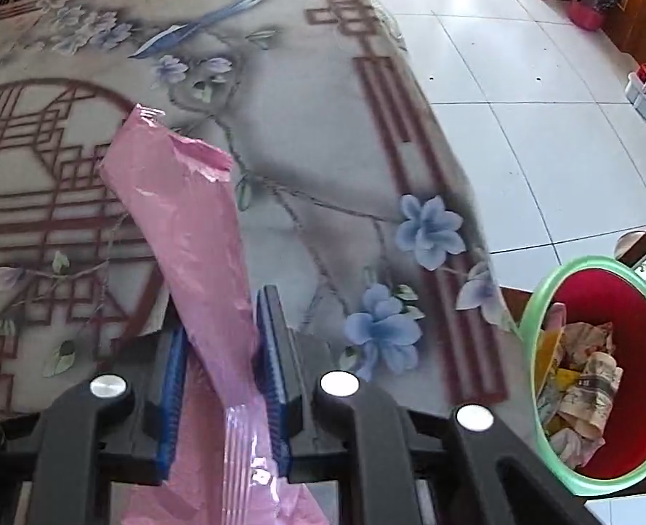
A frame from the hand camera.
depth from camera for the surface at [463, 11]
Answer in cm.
Around 181.1 centimetres.
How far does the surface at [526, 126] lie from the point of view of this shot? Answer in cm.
Around 145.9 centimetres.
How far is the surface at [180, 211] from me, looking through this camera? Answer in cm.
Around 10.3 centimetres.
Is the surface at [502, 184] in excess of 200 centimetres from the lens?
No.
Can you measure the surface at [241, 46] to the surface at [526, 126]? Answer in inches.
Around 52.9 inches.
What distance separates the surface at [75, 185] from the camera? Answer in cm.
Around 34.0 centimetres.
